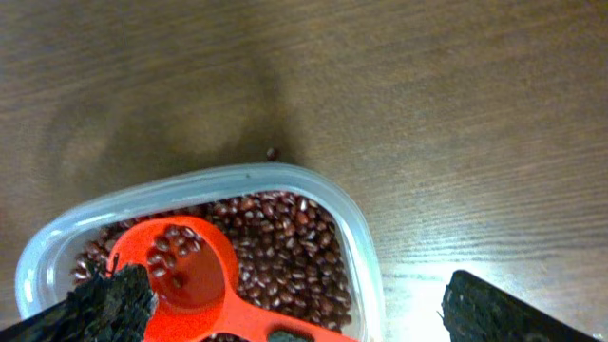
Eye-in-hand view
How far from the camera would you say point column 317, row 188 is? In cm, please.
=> 12.7 cm.
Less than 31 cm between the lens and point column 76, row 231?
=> Yes.
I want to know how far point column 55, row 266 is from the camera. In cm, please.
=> 14.4 cm.
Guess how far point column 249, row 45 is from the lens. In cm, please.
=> 19.2 cm.
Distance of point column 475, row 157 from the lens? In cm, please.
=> 19.6 cm.
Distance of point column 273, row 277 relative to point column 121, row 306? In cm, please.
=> 9.8 cm.
